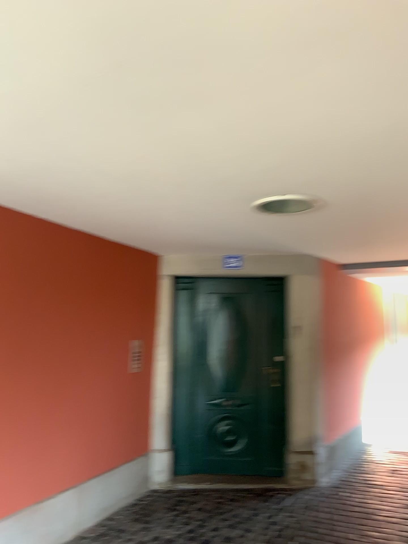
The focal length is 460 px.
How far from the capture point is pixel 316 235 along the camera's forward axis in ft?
11.2

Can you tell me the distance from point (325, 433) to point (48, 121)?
12.4 feet

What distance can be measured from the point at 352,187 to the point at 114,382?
7.74 ft

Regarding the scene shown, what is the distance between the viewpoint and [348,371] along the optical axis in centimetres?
483

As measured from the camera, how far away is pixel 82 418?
323cm

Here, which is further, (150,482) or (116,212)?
(150,482)

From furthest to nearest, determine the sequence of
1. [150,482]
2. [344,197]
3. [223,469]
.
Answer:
1. [223,469]
2. [150,482]
3. [344,197]

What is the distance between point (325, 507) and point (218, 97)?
3.27m

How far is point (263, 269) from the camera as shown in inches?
172

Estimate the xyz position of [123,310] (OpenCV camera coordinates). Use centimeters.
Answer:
(-67, 33, 373)

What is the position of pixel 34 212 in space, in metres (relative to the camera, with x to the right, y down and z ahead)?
(-1.05, -0.35, 2.79)

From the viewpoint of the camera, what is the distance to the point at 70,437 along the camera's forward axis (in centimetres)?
310

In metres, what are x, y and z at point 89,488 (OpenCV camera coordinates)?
(-0.82, 1.55, 3.24)

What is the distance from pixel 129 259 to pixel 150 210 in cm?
118

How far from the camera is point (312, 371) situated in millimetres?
4133

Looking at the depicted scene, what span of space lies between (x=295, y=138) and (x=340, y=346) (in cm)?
340

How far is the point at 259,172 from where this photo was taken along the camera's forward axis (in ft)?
6.77

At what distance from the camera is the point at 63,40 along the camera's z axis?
114cm

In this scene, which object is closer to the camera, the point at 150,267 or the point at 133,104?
the point at 133,104

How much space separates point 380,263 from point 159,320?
7.83 ft

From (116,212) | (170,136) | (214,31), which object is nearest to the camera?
(214,31)

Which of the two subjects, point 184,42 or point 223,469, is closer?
point 184,42

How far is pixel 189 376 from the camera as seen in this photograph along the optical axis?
4.34 metres
